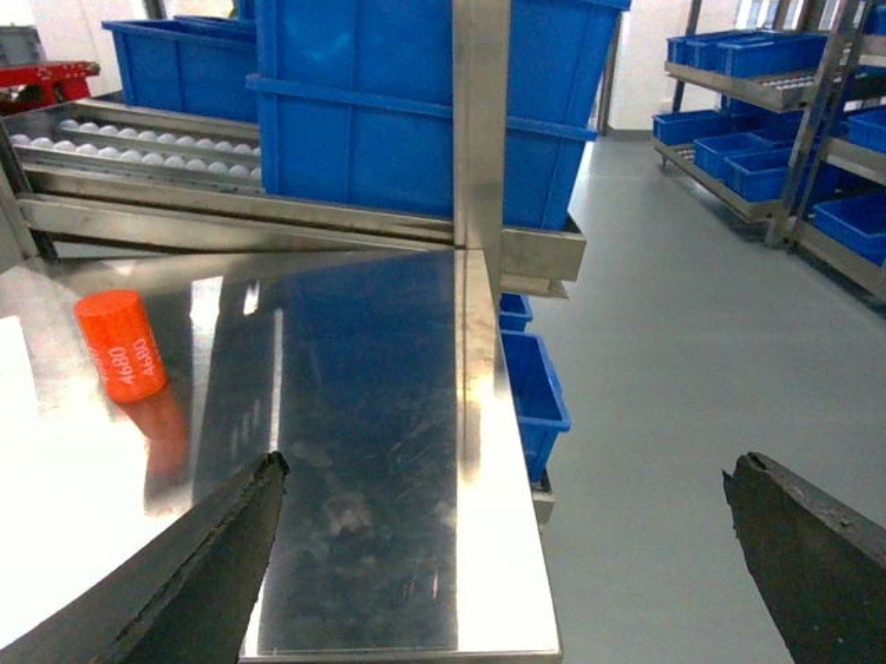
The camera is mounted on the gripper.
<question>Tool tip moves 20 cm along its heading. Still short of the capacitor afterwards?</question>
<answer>Yes</answer>
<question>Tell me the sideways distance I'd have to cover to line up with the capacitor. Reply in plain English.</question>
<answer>For the fingers to line up with the capacitor, the hand should shift 27.7 cm left.</answer>
